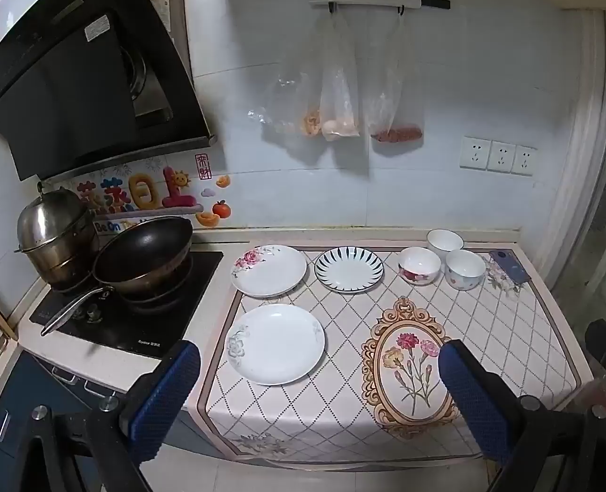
Query: camera to the spot at x=300, y=29 distance pls
Result: 539 millimetres
Query: Camera-wise, the spot at x=516, y=379 or the spot at x=119, y=347, which is closer?
Result: the spot at x=516, y=379
Query: Range to the spot at x=413, y=161?
Result: 717 millimetres
Query: From the spot at x=413, y=161, how far is the spot at x=459, y=72?
Result: 280 millimetres
Query: Between the spot at x=516, y=379 and the spot at x=300, y=29, how far is it?
Result: 908 millimetres
Query: The spot at x=421, y=50 is how far from the camera?
Result: 533 millimetres
Query: Compute the depth of the spot at x=459, y=72 in camera coordinates.
Result: 547 millimetres
Query: Depth to the spot at x=148, y=69, please.
Result: 506 millimetres
